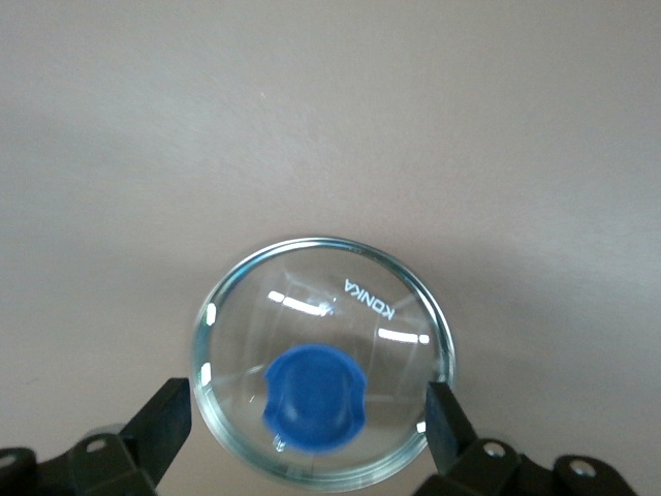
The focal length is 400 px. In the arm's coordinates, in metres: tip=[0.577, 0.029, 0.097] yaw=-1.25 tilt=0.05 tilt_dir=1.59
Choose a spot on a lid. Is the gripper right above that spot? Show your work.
Lid: at (306, 419)
Spot straight below the gripper: (319, 360)
Error right in the picture ≈ -0.009 m
Error up in the picture ≈ -0.032 m
Picture right, in the arm's axes = (cos(yaw), sin(yaw)) = (cos(-1.25), sin(-1.25)) = (0.315, -0.949)
Picture up, in the arm's axes = (-sin(yaw), cos(yaw)) = (0.949, 0.315)
Move = error right × picture right + error up × picture up = -0.009 × (0.315, -0.949) + (-0.032) × (0.949, 0.315) = (-0.033, -0.002) m
Goal = tip + move = (0.577, 0.029) + (-0.033, -0.002) = (0.544, 0.027) m
Length of the move = √((-0.033)² + (-0.002)²) = 0.033 m
Lined up (within 0.02 m)? 0.033 ≥ 0.02, so no
